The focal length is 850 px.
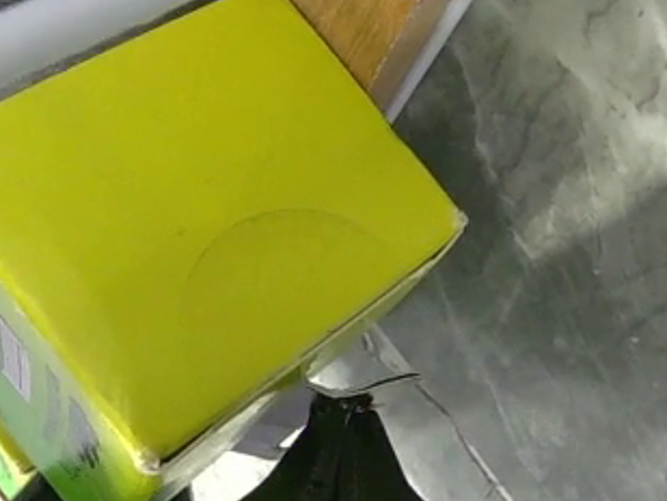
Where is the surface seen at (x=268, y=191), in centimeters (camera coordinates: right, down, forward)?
(-0.8, -0.7, 10.9)

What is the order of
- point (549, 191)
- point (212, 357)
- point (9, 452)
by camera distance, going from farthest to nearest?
point (9, 452) > point (549, 191) > point (212, 357)

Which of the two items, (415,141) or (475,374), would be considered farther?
(475,374)

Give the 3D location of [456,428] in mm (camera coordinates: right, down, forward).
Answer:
(26, 38, 177)

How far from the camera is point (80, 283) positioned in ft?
0.328

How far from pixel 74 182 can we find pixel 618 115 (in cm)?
6.7

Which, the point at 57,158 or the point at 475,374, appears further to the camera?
the point at 475,374

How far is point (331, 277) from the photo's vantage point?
0.355 ft

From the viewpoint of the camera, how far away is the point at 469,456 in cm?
17.9

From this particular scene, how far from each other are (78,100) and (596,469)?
105mm

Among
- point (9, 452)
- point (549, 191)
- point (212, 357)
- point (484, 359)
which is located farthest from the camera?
point (9, 452)

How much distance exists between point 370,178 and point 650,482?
0.237 ft

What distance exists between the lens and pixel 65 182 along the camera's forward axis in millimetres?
103

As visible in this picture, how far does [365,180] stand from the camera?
0.114m

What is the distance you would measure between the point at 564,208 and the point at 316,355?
1.63 inches

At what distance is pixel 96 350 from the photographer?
0.322 ft

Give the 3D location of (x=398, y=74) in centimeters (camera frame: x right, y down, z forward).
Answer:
(0.9, -2.4, 12.1)

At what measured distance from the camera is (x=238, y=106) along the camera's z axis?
0.366 ft

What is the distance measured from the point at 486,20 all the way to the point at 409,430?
0.107 m

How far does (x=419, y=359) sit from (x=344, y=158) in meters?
0.071

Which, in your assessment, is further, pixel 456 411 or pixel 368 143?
pixel 456 411

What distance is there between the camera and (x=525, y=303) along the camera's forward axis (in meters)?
0.138

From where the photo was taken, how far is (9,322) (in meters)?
0.106
